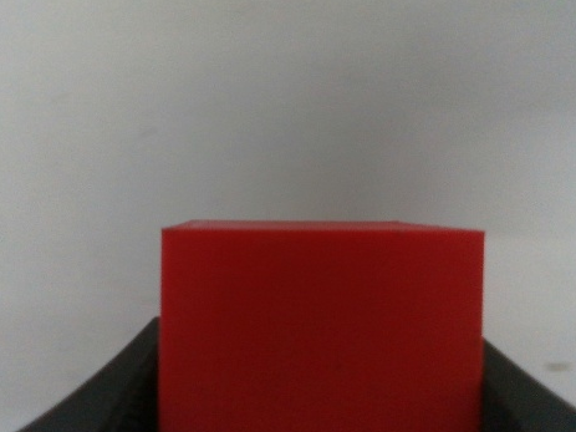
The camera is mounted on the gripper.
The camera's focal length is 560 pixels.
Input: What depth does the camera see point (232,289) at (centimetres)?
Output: I'd estimate 9.3 centimetres.
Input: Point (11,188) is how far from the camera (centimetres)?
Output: 17.8 centimetres from the camera.
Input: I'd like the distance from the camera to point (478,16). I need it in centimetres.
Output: That's 19.5 centimetres.
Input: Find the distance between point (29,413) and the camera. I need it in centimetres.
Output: The camera is 17.4 centimetres from point (29,413).
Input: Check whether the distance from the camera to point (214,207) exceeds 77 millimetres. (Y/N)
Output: Y.
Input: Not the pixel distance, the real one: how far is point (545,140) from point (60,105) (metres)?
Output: They're about 0.161 metres apart.
